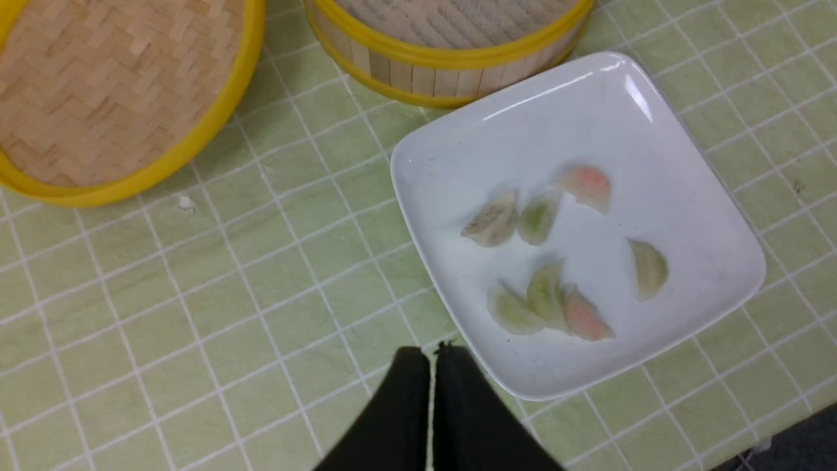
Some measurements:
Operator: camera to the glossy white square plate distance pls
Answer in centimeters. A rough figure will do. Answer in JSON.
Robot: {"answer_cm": 47}
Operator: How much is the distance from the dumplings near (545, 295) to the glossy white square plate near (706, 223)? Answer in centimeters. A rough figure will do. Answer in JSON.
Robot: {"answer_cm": 14}
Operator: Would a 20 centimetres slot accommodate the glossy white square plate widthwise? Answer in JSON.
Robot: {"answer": false}
